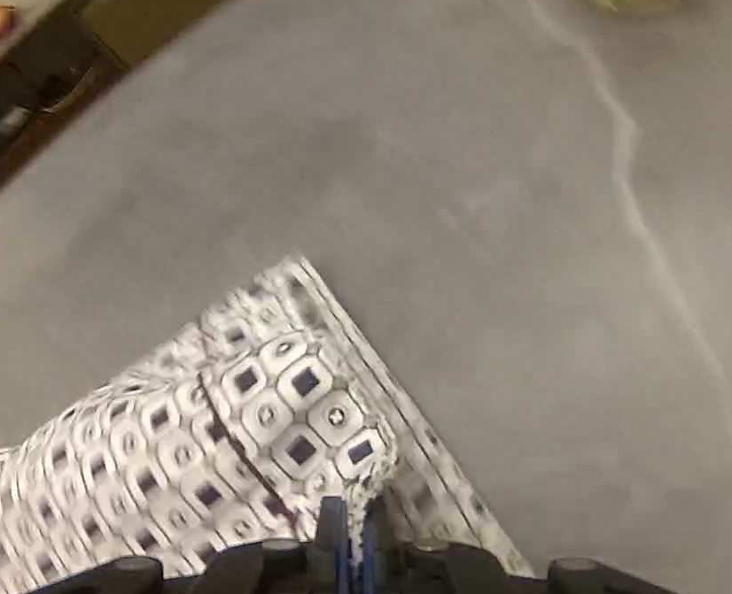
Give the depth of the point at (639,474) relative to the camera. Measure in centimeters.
Estimated at 15.6 cm.
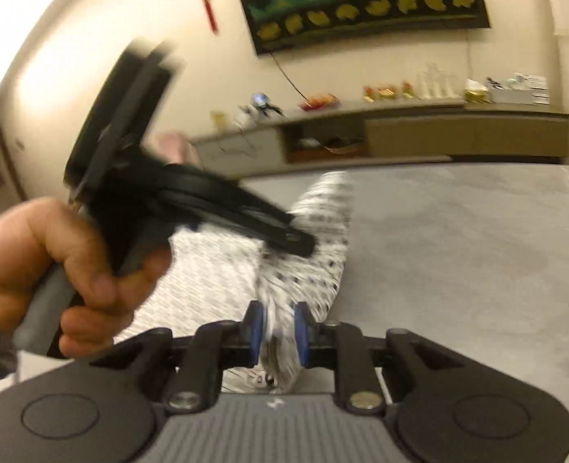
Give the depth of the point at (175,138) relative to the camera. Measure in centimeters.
Estimated at 225.7 cm.
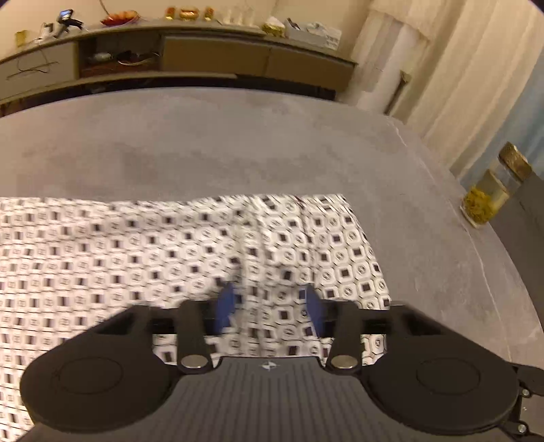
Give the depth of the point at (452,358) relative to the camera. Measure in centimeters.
Estimated at 5.4 cm.
